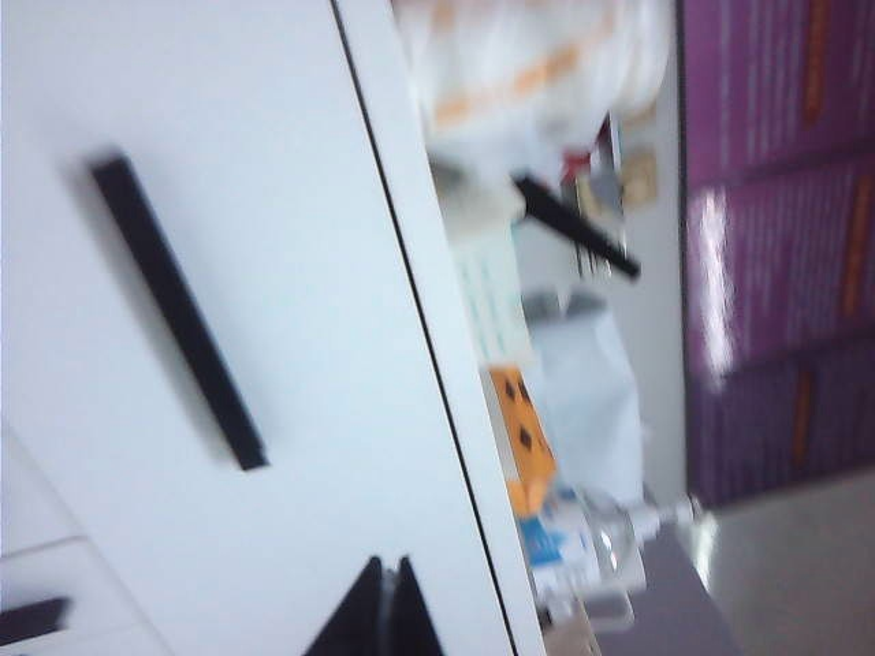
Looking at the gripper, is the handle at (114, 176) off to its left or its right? Confirmed: left.
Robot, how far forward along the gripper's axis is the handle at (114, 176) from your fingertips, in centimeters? Around 15.8 cm to go.
